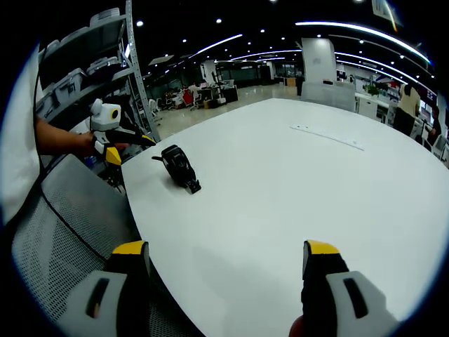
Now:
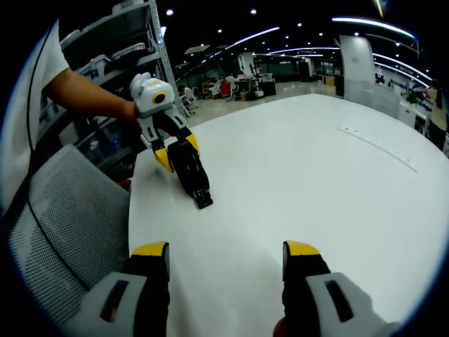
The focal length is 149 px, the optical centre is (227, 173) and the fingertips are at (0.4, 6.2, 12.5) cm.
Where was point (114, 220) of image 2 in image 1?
[119, 219]
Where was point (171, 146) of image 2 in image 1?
[166, 152]
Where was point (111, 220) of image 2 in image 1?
[116, 219]
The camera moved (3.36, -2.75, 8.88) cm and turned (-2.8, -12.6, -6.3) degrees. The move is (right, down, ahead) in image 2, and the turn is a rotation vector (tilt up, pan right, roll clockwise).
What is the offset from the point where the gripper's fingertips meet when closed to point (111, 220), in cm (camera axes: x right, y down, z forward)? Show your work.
In image 1: (116, 219)
Lens distortion: too large to triangulate
Depth ≈ 20.7 cm
Right of the camera ≈ -21.9 cm
Down from the camera ≈ 8.7 cm
From the fingertips = (right, down, depth) − fingertips = (-21.9, 8.7, 20.7) − (0.4, 6.2, 12.5) = (-22.3, 2.5, 8.2) cm
Is that point where the fingertips would close? no
